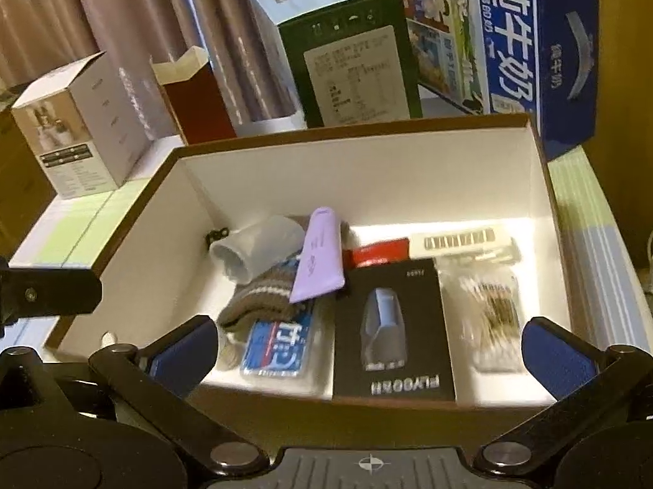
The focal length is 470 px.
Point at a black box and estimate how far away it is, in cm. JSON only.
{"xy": [390, 332], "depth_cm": 31.5}
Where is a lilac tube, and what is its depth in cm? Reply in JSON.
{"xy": [321, 262], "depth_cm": 36.8}
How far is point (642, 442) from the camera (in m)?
0.053
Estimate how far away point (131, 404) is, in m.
0.066
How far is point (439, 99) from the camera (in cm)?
63.3
